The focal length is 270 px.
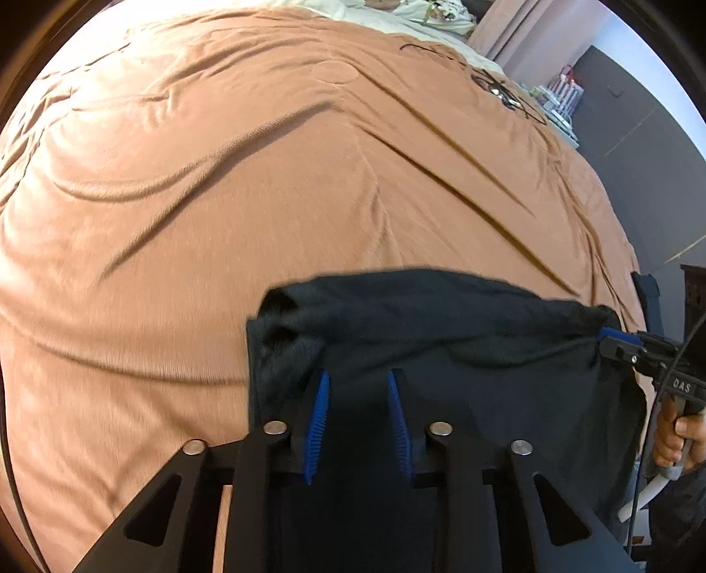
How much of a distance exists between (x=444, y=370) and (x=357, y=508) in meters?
0.083

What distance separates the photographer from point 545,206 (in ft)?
0.827

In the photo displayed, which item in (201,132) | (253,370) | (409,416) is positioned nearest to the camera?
(409,416)

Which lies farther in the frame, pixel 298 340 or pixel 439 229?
pixel 439 229

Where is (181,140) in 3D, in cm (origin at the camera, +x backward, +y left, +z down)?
(-14.0, 12.6, -11.9)

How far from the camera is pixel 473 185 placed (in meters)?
0.203

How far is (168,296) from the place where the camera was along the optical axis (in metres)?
0.104

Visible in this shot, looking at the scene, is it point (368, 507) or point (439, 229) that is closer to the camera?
point (368, 507)

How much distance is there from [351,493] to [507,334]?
13.4 centimetres

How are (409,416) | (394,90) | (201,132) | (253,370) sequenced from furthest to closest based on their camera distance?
(394,90) → (201,132) → (253,370) → (409,416)

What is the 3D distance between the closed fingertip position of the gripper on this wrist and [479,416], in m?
0.076

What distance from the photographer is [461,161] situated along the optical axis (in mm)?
213

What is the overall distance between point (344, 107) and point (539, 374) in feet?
0.895

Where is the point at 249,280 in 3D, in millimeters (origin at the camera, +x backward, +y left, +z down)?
(-120, 49, -11)

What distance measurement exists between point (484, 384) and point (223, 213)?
0.174 meters

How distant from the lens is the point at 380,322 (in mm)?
127

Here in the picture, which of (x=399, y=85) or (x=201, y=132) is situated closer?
(x=201, y=132)

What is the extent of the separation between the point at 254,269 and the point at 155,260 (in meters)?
0.054

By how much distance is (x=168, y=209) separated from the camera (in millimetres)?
117

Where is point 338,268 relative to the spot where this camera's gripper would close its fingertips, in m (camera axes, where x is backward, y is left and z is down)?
(-0.006, 0.008, -0.053)

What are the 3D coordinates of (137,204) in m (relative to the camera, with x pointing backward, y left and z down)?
(-0.113, 0.128, -0.058)

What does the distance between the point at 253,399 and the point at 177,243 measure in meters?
0.087

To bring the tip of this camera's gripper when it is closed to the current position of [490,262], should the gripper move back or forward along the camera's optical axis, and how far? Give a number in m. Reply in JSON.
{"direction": "forward", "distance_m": 0.050}

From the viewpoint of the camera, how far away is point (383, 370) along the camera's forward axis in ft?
0.408

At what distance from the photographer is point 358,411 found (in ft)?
0.375

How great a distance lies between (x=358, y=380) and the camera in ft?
0.392

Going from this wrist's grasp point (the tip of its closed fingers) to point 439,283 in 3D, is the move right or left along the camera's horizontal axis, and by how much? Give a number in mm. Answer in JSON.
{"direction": "right", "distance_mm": 48}
